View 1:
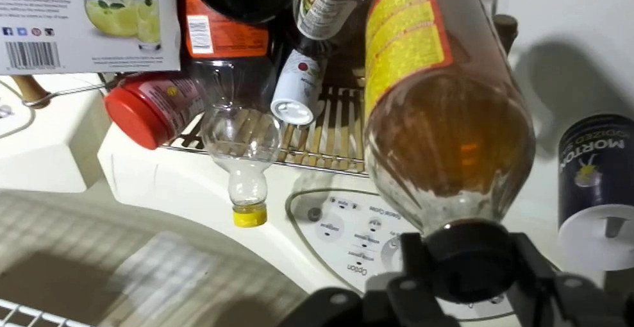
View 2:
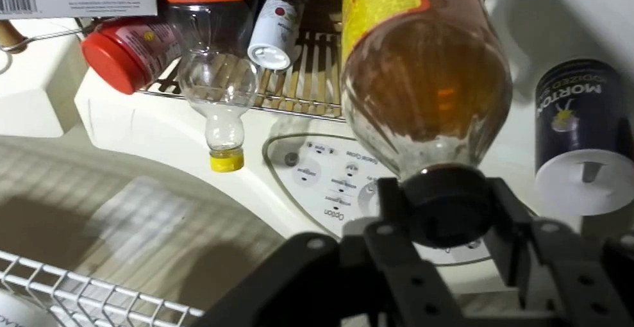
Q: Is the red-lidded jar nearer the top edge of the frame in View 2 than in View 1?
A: yes
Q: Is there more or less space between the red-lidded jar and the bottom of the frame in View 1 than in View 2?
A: less
